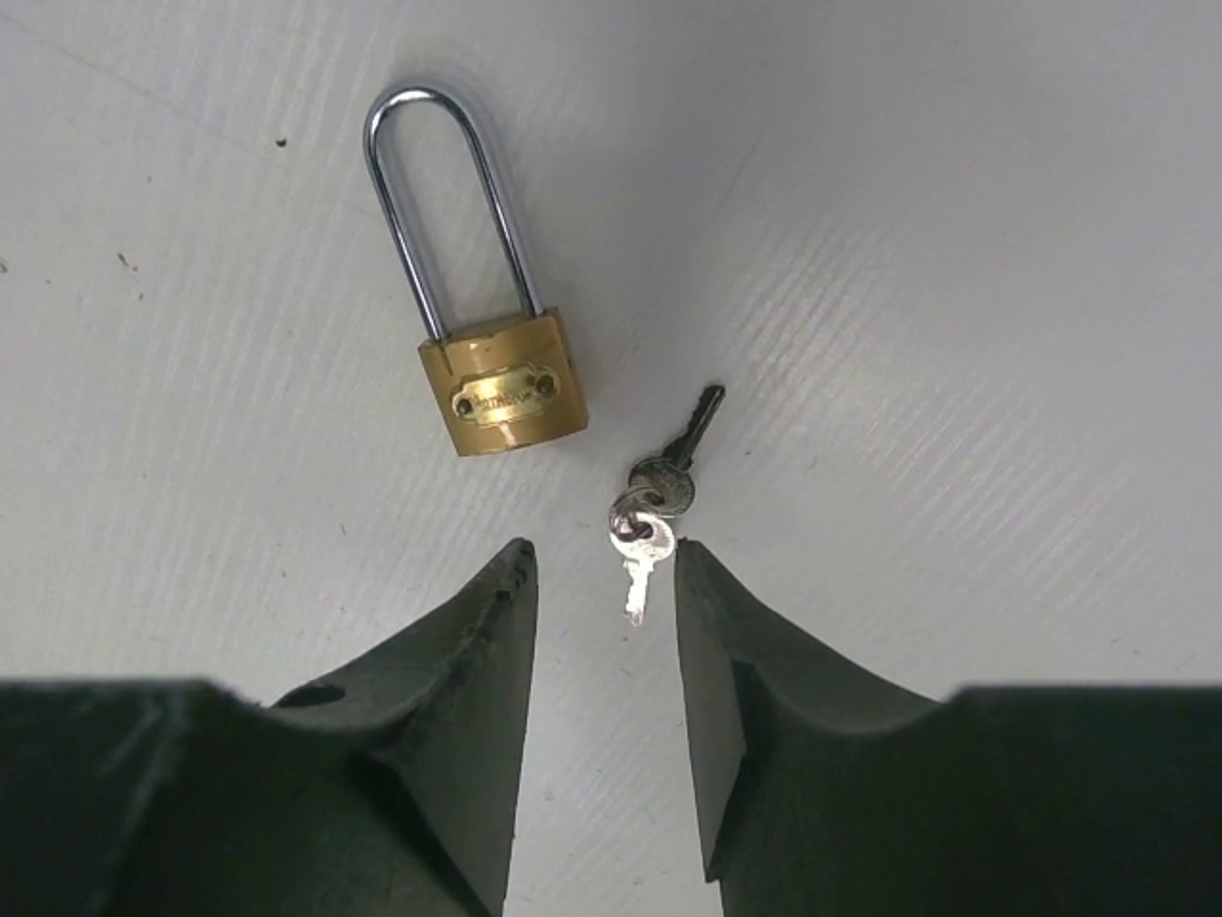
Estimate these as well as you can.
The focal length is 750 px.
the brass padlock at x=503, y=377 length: 7.2cm
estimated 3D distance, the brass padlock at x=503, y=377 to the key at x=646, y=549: 5.7cm
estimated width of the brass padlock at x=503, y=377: 2.4cm
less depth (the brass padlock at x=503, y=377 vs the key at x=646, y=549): the brass padlock
